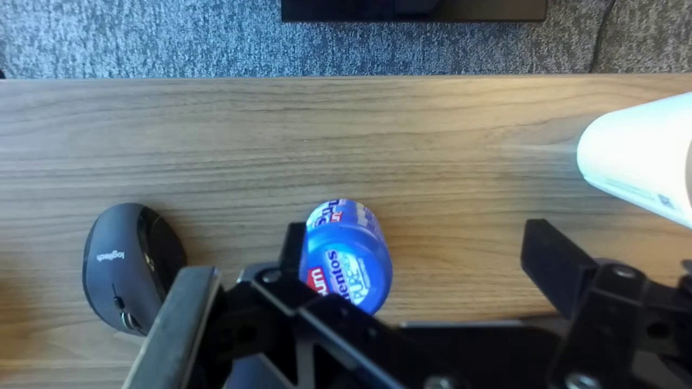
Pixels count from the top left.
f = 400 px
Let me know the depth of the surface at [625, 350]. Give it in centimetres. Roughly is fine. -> Approximately 8 centimeters
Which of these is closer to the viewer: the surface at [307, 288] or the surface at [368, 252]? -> The surface at [307, 288]
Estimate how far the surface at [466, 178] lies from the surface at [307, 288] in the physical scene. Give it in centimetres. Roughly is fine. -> Approximately 21 centimeters
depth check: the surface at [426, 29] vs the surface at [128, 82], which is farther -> The surface at [426, 29]
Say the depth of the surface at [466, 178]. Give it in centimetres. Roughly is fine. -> Approximately 29 centimeters
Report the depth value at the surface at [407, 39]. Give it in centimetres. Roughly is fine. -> Approximately 98 centimeters
